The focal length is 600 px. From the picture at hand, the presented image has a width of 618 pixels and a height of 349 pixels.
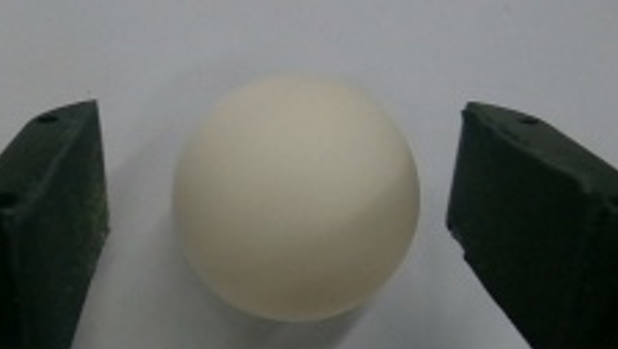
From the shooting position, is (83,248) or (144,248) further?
(144,248)

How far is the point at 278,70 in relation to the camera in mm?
131

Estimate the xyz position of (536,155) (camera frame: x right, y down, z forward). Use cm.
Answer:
(3.0, -0.3, 8.5)

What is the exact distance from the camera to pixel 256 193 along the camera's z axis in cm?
8.4

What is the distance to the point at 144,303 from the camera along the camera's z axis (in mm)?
105

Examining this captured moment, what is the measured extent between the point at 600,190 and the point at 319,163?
35 millimetres

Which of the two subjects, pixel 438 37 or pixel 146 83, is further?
pixel 438 37

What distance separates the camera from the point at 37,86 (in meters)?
0.114

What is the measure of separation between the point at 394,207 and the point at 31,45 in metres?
0.080

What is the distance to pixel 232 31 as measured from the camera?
0.432ft

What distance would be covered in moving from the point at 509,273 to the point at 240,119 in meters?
0.046

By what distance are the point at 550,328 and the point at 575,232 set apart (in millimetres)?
14

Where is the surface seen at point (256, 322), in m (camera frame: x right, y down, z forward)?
(-0.010, 0.028, 0.110)

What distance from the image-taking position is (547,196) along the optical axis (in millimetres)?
82

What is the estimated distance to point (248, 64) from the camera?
0.130 meters

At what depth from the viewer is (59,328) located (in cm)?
7.5

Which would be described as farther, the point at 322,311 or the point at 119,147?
the point at 119,147

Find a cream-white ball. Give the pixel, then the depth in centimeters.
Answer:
[295,199], 8.5 centimeters
